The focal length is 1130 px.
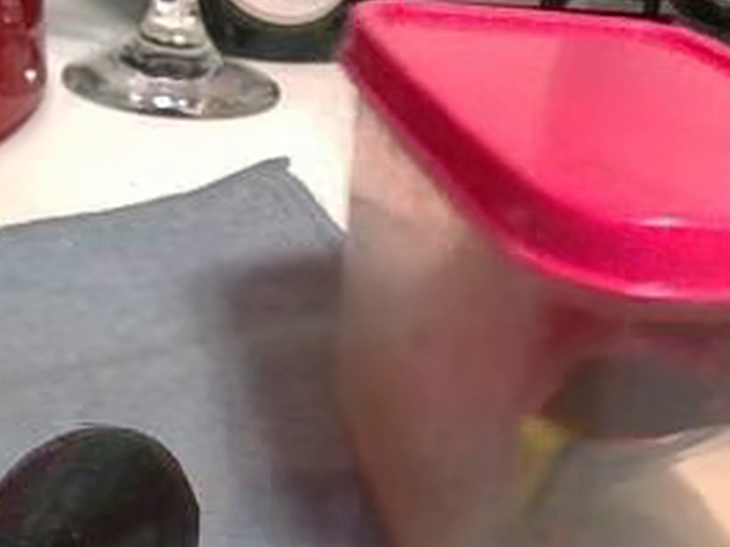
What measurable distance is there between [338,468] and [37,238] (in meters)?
0.108

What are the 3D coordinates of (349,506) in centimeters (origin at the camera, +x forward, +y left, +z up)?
(16.2, 0.2, -3.4)

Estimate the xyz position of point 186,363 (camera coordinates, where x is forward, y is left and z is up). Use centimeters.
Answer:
(19.8, 3.1, -1.6)

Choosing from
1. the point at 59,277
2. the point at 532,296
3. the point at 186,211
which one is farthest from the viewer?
the point at 186,211

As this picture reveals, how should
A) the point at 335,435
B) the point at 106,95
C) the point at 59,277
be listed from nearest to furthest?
1. the point at 335,435
2. the point at 59,277
3. the point at 106,95

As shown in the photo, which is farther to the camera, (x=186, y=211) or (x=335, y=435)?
(x=186, y=211)

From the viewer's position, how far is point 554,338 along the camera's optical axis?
0.361 feet

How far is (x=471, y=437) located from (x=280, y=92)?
0.888 ft

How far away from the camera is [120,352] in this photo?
0.200m

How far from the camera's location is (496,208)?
114 mm

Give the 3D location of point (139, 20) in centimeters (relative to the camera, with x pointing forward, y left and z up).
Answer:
(40.6, 7.7, 8.6)

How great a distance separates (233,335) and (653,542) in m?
0.105

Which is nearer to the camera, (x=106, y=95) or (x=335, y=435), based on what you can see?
(x=335, y=435)

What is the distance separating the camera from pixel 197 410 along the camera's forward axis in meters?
0.183

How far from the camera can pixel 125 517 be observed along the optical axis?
0.084m

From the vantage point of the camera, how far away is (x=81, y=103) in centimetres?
34.6

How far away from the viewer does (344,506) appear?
162 mm

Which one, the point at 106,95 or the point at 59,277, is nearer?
the point at 59,277

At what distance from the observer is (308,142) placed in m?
0.344

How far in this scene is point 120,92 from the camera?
1.154ft

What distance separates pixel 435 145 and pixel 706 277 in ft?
0.125

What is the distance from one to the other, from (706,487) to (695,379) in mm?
15

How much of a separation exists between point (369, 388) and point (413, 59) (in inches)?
1.91
